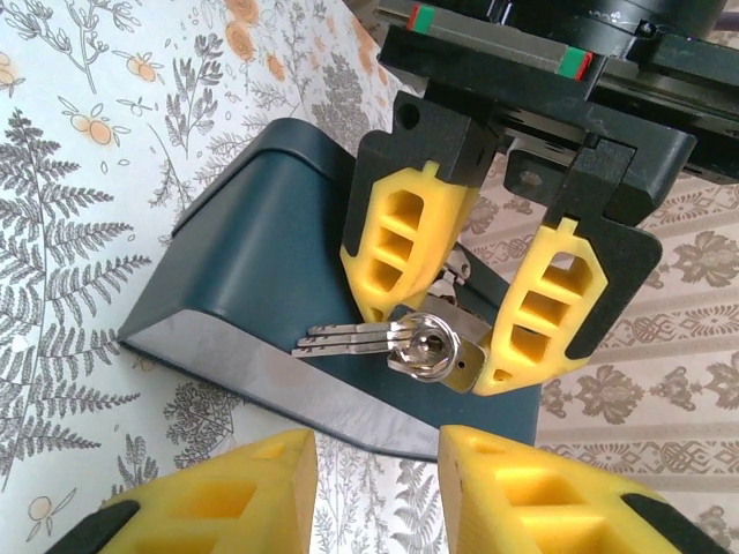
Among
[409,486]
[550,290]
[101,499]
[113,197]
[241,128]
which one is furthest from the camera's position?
[409,486]

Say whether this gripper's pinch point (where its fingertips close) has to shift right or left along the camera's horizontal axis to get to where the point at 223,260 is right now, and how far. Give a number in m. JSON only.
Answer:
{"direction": "left", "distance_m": 0.044}

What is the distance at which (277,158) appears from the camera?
14.3 centimetres

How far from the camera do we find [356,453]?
36.1 cm

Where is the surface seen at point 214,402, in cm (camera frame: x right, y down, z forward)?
(-9.3, 7.3, 26.3)

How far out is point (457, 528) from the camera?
7.7 cm

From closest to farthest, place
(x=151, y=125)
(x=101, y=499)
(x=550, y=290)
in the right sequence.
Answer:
(x=550, y=290) → (x=101, y=499) → (x=151, y=125)

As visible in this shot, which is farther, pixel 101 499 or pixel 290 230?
pixel 101 499

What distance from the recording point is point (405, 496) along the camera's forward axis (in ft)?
1.343

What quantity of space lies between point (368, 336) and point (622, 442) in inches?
20.27

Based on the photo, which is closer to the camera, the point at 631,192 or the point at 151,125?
the point at 631,192

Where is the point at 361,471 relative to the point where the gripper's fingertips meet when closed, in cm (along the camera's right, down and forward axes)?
(-1.0, 12.2, 27.0)

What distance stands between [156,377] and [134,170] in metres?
0.116

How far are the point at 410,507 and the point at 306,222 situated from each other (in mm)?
359

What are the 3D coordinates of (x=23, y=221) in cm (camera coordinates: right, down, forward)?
(-15.7, -2.5, 20.0)

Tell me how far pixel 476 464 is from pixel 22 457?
0.198 metres

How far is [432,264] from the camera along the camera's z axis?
0.441 ft

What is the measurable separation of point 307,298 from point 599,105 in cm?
9.2

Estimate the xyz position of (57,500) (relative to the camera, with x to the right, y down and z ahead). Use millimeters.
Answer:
(-133, 94, 188)

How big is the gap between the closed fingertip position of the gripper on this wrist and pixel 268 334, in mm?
51

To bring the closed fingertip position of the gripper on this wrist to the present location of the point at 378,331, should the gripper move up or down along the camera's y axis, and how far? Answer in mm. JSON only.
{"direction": "up", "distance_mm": 20}

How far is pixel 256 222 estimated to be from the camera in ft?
0.439

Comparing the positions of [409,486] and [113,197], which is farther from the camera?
[409,486]

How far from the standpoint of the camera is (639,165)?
0.090m

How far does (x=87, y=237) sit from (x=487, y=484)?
228mm

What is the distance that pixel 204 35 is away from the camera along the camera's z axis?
32.1cm

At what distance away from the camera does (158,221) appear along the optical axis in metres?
0.258
